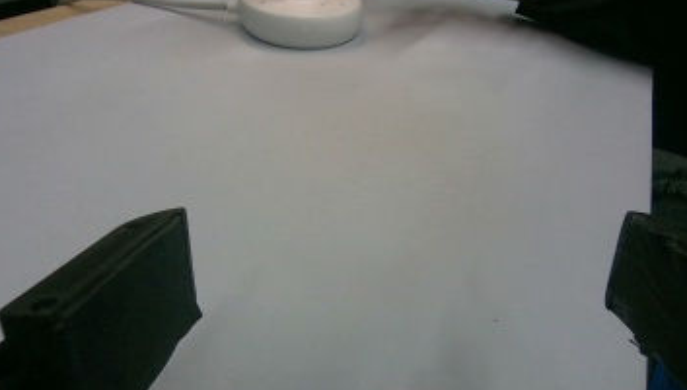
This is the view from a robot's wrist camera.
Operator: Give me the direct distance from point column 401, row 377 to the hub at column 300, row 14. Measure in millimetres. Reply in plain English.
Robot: The vector from point column 401, row 377 to the hub at column 300, row 14 has a length of 315 millimeters.
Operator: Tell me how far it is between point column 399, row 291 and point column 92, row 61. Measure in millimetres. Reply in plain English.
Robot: Between point column 399, row 291 and point column 92, row 61, the distance is 315 millimeters.
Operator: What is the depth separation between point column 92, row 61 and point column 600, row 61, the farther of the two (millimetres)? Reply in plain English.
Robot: The depth of point column 600, row 61 minus the depth of point column 92, row 61 comes out to 54 millimeters.
